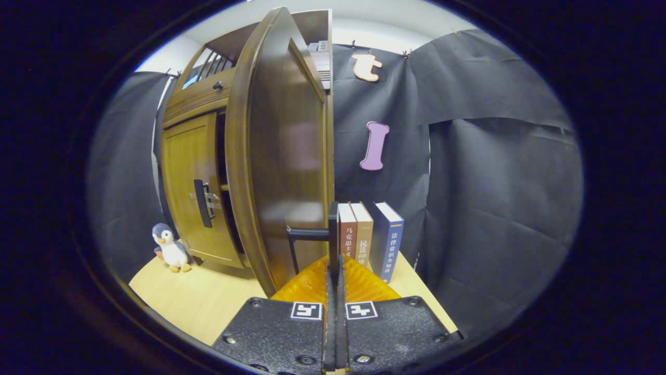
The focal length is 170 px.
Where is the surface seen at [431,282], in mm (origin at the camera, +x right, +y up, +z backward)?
(593, -625, -742)

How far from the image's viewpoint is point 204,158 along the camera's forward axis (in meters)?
0.320

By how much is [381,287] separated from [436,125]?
0.964m

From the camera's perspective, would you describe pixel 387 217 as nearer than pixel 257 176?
No

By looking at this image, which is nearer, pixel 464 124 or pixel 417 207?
pixel 464 124

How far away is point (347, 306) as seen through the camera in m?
0.062

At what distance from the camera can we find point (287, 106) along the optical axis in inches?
5.11

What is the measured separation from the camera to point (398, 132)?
856 mm

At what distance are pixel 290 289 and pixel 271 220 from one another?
5.7 cm

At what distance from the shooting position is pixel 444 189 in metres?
0.740

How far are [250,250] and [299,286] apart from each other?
0.140 feet

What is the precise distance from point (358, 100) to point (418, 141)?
0.449 metres

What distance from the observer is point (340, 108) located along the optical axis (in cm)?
77.9

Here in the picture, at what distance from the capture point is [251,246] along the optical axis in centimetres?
9.5

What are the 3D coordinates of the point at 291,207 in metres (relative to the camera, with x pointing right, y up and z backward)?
(-0.041, -0.017, -0.153)

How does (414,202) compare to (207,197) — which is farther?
(414,202)

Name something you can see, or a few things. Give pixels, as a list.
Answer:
- table (208,297)
- penguin toy (168,250)

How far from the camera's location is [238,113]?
0.075 meters
